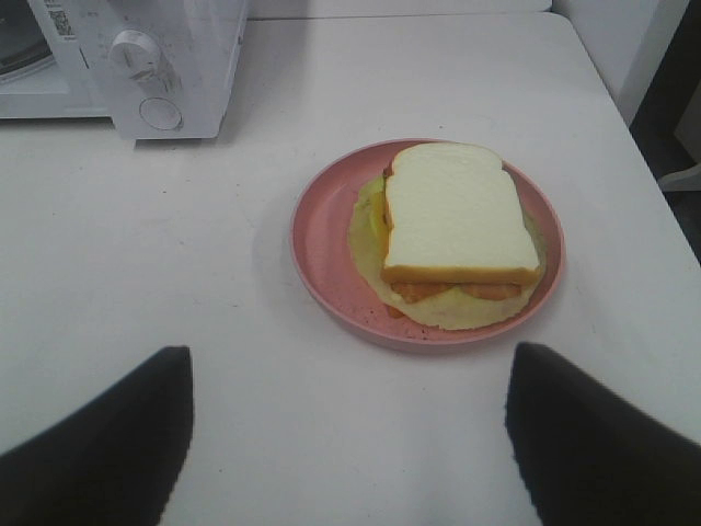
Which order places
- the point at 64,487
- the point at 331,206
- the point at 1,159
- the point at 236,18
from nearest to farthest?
the point at 64,487 → the point at 331,206 → the point at 1,159 → the point at 236,18

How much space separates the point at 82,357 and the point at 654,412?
15.55 inches

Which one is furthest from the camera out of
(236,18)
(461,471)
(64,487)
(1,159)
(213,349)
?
(236,18)

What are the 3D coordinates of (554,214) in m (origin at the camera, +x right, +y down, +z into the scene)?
(0.162, -0.022, 0.435)

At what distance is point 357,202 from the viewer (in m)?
0.471

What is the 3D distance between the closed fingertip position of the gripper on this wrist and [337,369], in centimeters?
27.2

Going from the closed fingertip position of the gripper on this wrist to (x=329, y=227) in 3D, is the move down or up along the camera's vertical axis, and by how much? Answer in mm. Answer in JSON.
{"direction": "up", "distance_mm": 43}

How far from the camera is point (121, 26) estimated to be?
43.1 centimetres

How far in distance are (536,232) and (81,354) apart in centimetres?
35.3

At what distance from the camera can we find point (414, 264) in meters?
0.376

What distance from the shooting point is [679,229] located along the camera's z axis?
467mm

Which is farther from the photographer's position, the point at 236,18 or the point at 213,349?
the point at 236,18

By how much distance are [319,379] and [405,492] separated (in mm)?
92

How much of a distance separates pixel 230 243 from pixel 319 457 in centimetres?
19.4

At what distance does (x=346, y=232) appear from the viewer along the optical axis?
0.456 meters

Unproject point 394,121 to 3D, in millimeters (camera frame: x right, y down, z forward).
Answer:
(45, -124, 563)

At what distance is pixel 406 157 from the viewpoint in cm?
44.6

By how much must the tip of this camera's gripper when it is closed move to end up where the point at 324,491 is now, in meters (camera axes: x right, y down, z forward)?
(-0.016, 0.121, 0.215)

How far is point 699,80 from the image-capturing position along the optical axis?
165.3cm

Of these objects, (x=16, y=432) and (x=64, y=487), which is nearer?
(x=64, y=487)

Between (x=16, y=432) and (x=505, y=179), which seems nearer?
(x=16, y=432)

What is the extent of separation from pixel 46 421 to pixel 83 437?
0.343 metres

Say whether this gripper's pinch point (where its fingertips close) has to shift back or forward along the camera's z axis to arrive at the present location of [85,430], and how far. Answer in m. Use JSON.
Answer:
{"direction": "back", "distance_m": 0.039}

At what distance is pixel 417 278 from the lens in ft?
1.261

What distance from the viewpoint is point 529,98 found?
0.584 m

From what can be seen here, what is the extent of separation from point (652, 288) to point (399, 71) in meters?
0.347

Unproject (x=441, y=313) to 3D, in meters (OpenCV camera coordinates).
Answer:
(0.065, 0.052, 0.389)
